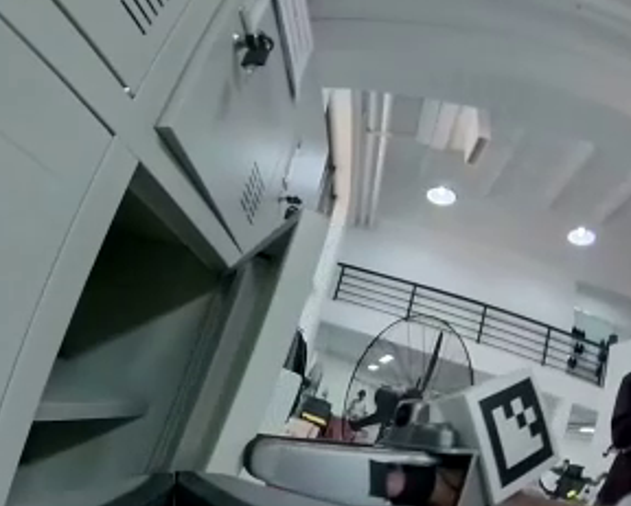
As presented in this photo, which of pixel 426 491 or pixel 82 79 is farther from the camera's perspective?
pixel 426 491

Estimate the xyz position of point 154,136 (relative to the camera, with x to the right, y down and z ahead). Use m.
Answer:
(-0.113, -0.092, 0.226)

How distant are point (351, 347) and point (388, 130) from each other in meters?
3.448

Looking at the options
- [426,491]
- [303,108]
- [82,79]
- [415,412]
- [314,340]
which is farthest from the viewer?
[314,340]

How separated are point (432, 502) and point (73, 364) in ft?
1.681

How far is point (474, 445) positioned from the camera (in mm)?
176

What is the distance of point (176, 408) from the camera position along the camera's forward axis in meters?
0.383

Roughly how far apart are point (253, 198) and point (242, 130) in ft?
0.338

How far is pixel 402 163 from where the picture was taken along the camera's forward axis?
18.376 feet

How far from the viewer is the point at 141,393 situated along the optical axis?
393mm

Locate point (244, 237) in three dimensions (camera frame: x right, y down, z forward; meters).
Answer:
(-0.093, -0.022, 0.443)

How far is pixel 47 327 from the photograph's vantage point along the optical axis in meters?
0.146

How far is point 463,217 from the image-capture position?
624.2 cm

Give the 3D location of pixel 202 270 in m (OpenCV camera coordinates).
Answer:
(-0.158, 0.023, 0.457)

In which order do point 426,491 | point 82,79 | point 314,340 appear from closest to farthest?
point 82,79
point 426,491
point 314,340

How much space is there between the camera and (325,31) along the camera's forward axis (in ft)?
5.226

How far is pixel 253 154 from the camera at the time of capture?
40.9 centimetres

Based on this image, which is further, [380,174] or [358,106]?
[380,174]

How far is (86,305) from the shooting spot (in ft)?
1.462

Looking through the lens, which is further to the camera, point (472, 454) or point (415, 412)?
point (415, 412)

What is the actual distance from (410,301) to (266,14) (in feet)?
19.932

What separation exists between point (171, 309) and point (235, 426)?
12.32 inches

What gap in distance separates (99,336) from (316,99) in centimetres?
61.8
